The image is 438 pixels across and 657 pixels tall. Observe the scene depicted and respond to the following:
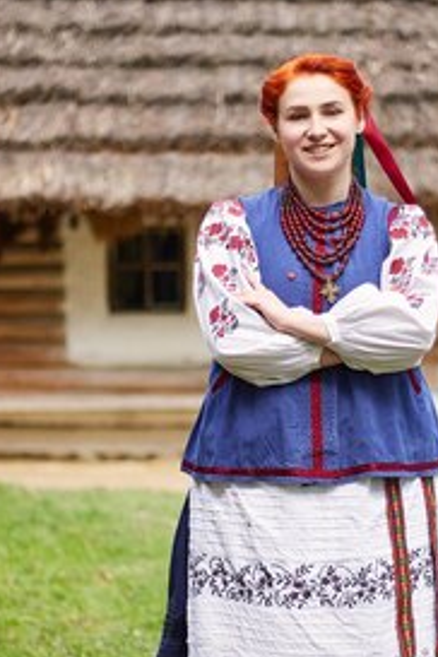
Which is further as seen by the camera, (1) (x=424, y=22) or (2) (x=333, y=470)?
(1) (x=424, y=22)

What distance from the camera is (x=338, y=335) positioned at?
332cm

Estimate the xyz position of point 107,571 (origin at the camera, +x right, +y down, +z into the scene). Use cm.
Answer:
(-47, 102, 715)

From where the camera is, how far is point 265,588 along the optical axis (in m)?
3.38

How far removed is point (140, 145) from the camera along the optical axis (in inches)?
400

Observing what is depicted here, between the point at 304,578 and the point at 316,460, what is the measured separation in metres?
0.24

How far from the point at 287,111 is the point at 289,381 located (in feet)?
1.80

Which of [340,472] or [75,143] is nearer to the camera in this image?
[340,472]

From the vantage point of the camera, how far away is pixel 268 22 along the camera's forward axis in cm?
1048

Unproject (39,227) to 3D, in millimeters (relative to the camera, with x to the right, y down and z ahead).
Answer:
(-1175, -660, 11299)

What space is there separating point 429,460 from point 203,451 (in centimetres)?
46

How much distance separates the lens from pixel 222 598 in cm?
343

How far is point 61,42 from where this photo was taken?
10.5 m

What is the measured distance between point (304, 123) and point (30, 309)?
8.04 metres

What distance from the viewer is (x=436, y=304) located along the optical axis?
3.44 m

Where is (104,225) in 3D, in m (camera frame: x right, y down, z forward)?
(-0.75, -0.67, 11.24)

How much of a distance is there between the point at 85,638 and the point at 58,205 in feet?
15.0

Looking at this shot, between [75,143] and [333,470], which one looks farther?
[75,143]

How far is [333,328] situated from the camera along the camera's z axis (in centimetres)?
332

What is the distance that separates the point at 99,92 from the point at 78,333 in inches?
69.9

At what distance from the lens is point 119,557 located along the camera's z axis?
7.47 meters
